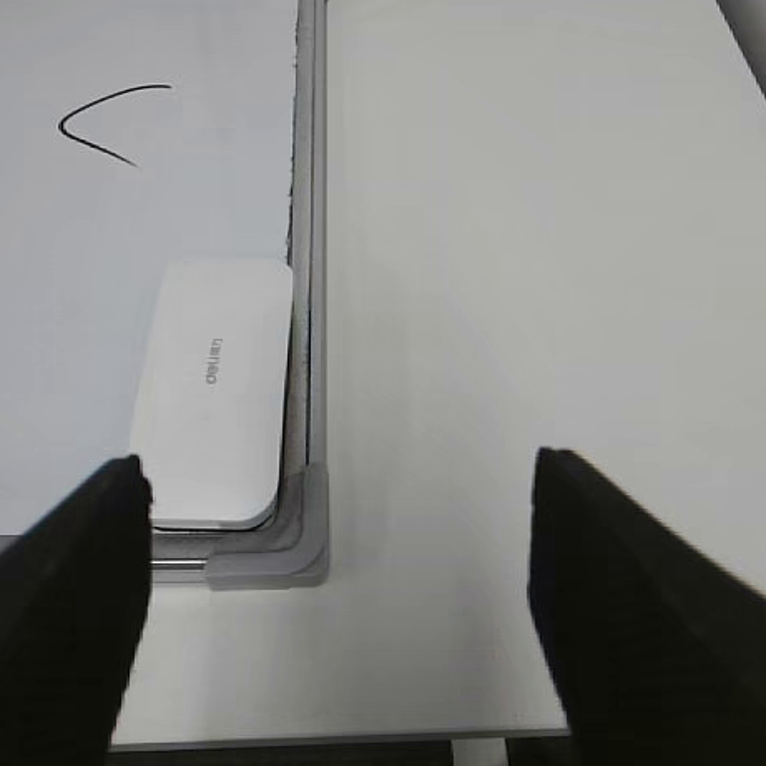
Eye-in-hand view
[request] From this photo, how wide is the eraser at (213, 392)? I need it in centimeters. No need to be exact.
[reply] 6 centimeters
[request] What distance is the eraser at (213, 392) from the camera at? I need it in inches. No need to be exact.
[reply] 14 inches
